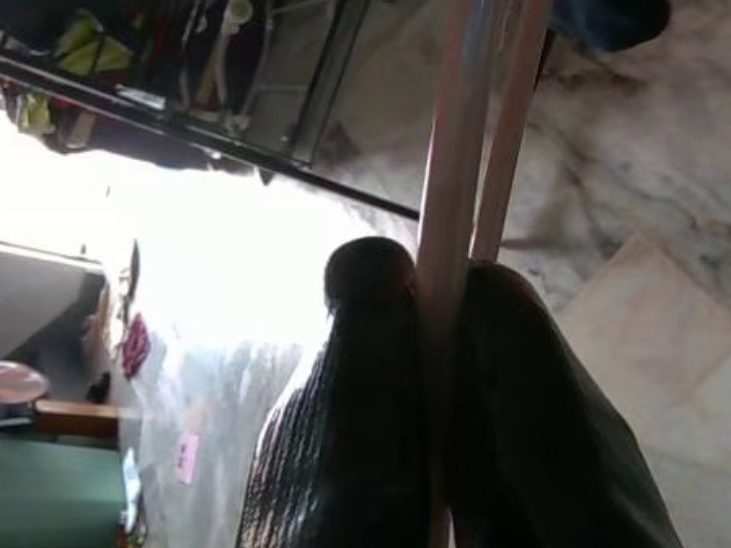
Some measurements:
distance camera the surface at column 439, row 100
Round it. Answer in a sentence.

In camera coordinates, the surface at column 439, row 100 has a depth of 3 in.

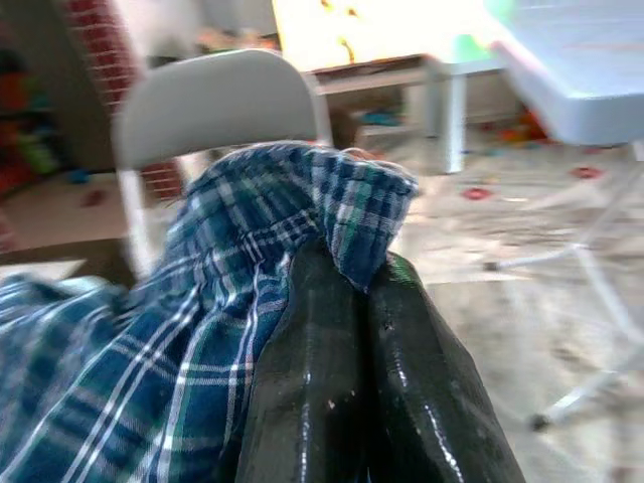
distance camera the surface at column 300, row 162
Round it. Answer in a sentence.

In camera coordinates, the surface at column 300, row 162 has a depth of 4 in.

